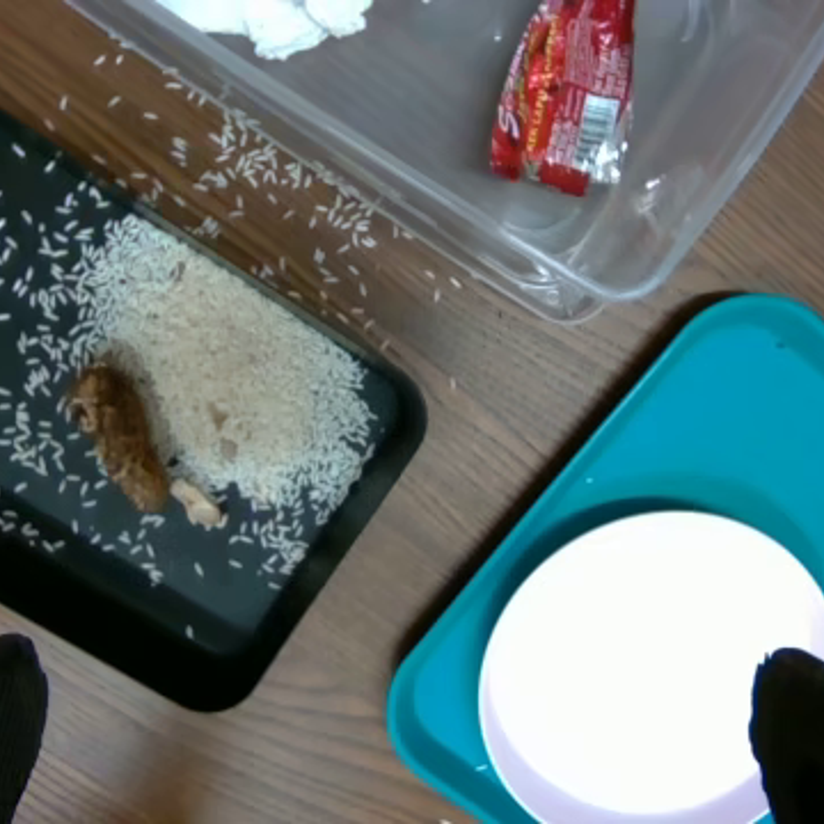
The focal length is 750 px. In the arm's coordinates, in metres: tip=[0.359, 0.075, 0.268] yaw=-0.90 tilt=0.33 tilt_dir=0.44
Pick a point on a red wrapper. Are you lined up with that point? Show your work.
Red wrapper: pixel (566, 92)
Spot straight below the gripper: (360, 410)
Error right in the picture: about 0.088 m
Error up in the picture: about 0.143 m
Picture right, in the arm's axes = (cos(yaw), sin(yaw)) = (cos(-0.90), sin(-0.90)) = (0.622, -0.783)
Picture up, in the arm's axes = (-sin(yaw), cos(yaw)) = (0.783, 0.622)
Move = error right * picture right + error up * picture up = 0.088 * (0.622, -0.783) + 0.143 * (0.783, 0.622) = (0.167, 0.020) m
New position = tip + move = (0.359, 0.075) + (0.167, 0.020) = (0.526, 0.095) m
Length of the move = sqrt(0.167^2 + 0.020^2) = 0.168 m
Lined up (within 0.02 m)? 0.168 >= 0.02, so no
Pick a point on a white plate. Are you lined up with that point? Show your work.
White plate: pixel (642, 626)
Spot straight below the gripper: (360, 410)
Error right in the picture: about 0.147 m
Error up in the picture: about -0.113 m
Picture right, in the arm's axes = (cos(yaw), sin(yaw)) = (cos(-0.90), sin(-0.90)) = (0.622, -0.783)
Picture up, in the arm's axes = (-sin(yaw), cos(yaw)) = (0.783, 0.622)
Move = error right * picture right + error up * picture up = 0.147 * (0.622, -0.783) + (-0.113) * (0.783, 0.622) = (0.003, -0.185) m
New position = tip + move = (0.359, 0.075) + (0.003, -0.185) = (0.362, -0.110) m
Length of the move = sqrt(0.003^2 + (-0.185)^2) = 0.185 m
Lined up (within 0.02 m)? 0.185 >= 0.02, so no
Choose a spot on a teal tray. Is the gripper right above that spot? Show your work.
Teal tray: pixel (763, 433)
Spot straight below the gripper: (360, 410)
Error right in the picture: about 0.205 m
Error up in the picture: about -0.012 m
Picture right, in the arm's axes = (cos(yaw), sin(yaw)) = (cos(-0.90), sin(-0.90)) = (0.622, -0.783)
Picture up, in the arm's axes = (-sin(yaw), cos(yaw)) = (0.783, 0.622)
Move = error right * picture right + error up * picture up = 0.205 * (0.622, -0.783) + (-0.012) * (0.783, 0.622) = (0.118, -0.168) m
New position = tip + move = (0.359, 0.075) + (0.118, -0.168) = (0.477, -0.093) m
Length of the move = sqrt(0.118^2 + (-0.168)^2) = 0.205 m
Lined up (within 0.02 m)? 0.205 >= 0.02, so no
